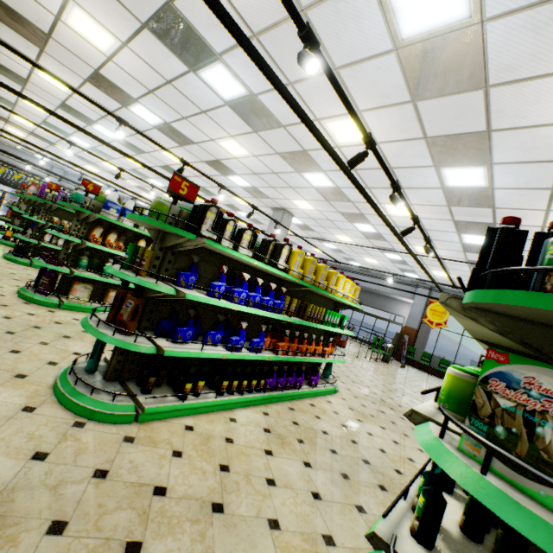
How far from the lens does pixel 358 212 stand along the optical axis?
926 centimetres

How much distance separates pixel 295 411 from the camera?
4250mm

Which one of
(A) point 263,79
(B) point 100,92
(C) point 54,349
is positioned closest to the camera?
(C) point 54,349

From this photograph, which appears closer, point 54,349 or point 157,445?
point 157,445

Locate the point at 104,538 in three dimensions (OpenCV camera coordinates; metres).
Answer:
(-0.99, 1.50, 1.58)

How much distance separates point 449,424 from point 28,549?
2.19 m

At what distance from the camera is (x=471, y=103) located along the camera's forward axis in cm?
384

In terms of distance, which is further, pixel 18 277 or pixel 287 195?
pixel 287 195

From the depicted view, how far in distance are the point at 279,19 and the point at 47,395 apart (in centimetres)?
510

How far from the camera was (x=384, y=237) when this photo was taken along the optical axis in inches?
425

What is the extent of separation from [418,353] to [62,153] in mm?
23743

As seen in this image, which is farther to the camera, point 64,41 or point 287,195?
point 287,195

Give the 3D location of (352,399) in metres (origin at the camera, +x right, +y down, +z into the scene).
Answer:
(1.61, 2.62, 5.89)

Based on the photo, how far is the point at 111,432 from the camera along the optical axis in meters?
2.45

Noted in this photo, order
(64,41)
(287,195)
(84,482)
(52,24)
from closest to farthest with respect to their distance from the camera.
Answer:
(84,482) < (52,24) < (64,41) < (287,195)

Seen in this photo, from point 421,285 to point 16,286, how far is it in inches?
723

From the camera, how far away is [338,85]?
85.4 inches

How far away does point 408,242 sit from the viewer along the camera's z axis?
34.2ft

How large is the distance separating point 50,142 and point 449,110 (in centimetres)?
1686

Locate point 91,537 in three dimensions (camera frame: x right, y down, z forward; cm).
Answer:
(-105, 148, 157)

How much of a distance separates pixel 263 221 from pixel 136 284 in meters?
12.5

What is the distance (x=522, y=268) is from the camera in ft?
3.09

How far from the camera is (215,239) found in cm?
315
